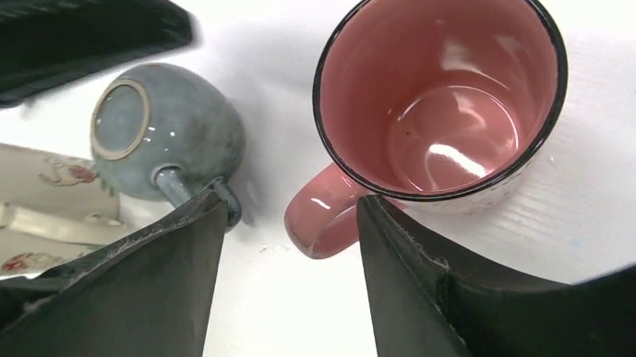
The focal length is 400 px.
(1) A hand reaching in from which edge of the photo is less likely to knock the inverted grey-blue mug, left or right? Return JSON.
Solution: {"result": "right"}
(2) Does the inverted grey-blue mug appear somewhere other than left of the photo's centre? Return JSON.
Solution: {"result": "no"}
